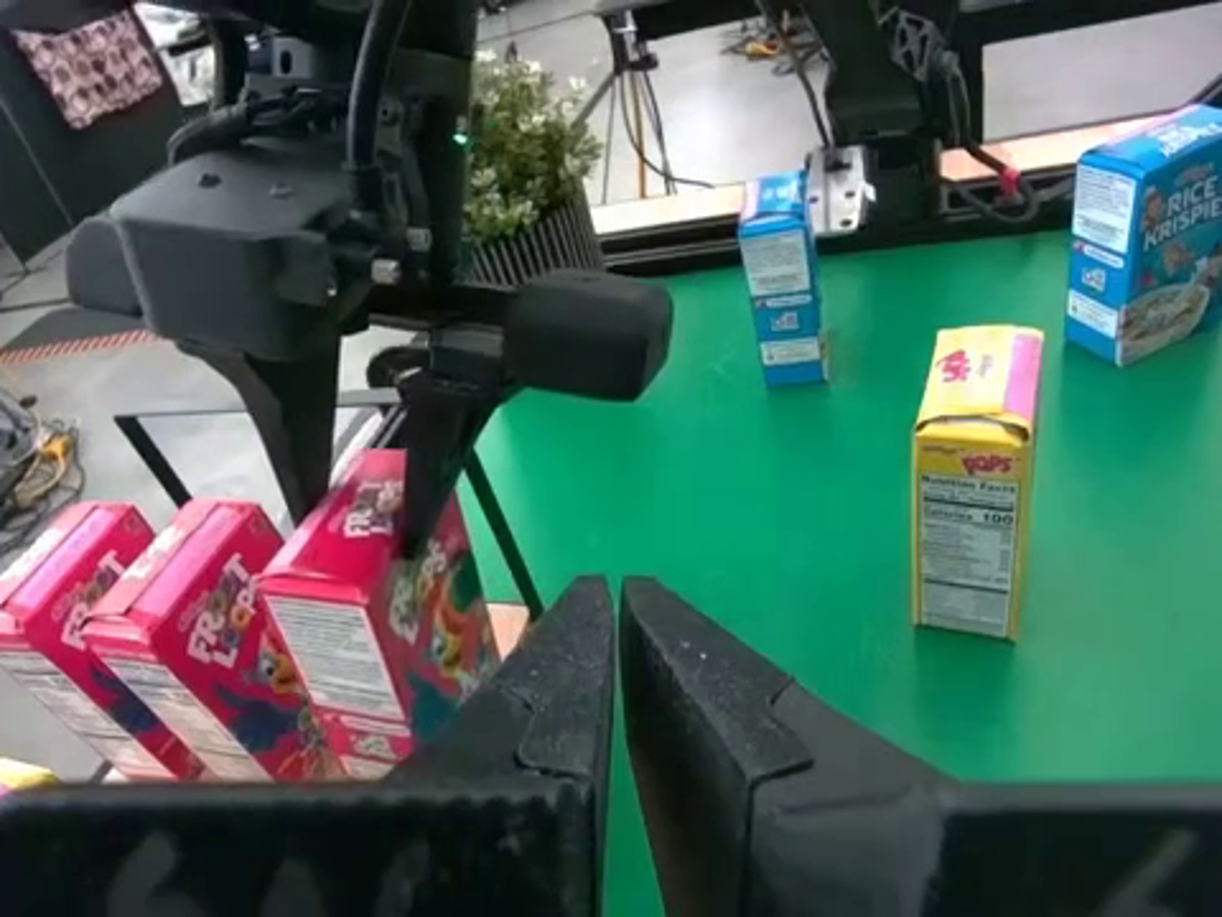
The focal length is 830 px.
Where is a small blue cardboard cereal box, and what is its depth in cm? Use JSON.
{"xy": [1162, 182], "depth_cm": 41.8}
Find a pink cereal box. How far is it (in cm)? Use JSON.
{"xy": [26, 615], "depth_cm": 32.8}
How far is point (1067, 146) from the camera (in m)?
0.689
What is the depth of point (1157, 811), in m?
0.035
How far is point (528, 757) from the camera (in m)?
0.061
